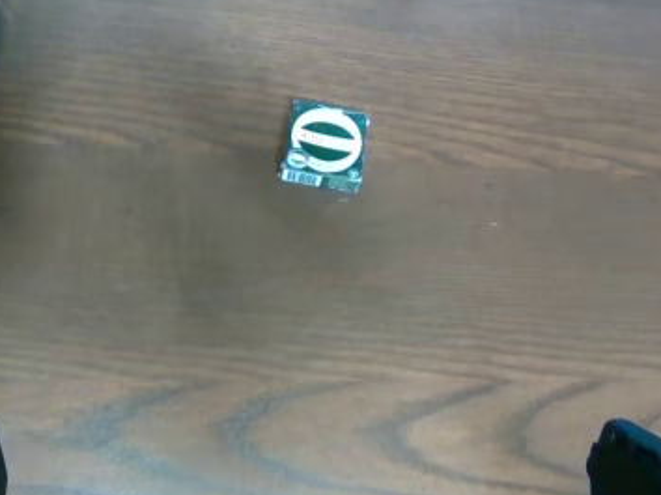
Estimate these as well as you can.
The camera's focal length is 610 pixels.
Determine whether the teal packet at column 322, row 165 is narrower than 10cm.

yes

